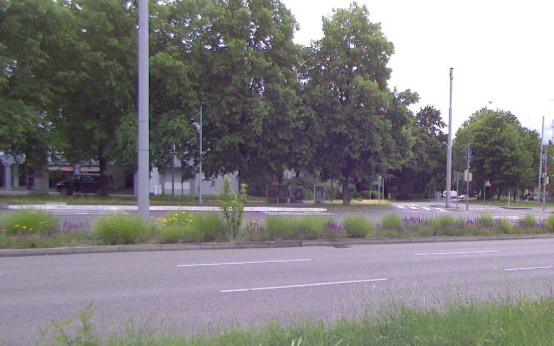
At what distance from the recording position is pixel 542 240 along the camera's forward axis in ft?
50.5

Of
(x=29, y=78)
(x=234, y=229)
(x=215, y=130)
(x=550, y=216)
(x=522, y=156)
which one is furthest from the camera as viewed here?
(x=522, y=156)

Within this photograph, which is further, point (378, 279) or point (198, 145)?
point (198, 145)

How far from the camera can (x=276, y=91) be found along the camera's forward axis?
106ft

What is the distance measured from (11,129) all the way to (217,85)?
11393 mm

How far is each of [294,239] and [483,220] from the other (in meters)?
9.30

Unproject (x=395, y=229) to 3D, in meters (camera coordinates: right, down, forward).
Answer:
(4.13, 1.89, 16.58)

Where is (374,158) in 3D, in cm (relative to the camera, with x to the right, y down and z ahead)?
(694, -101, 3429)

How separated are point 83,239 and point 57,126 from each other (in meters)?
20.2

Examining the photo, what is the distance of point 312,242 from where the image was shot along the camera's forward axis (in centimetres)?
1453

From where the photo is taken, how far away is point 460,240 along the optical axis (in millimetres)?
15448

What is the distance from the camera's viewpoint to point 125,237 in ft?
44.4

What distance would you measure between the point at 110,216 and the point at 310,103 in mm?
22876

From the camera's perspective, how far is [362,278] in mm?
8358

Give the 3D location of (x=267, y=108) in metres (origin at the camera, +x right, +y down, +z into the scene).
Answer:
(-0.53, -3.96, 31.78)

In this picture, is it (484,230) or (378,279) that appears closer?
(378,279)

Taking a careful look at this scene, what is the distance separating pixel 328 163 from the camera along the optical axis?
131ft

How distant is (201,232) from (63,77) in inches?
780

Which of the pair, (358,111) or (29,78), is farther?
(358,111)

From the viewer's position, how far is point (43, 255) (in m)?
11.6

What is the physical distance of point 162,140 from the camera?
102 feet

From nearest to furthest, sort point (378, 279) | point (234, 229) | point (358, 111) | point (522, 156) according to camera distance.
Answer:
point (378, 279) < point (234, 229) < point (358, 111) < point (522, 156)

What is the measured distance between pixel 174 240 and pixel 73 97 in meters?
21.6
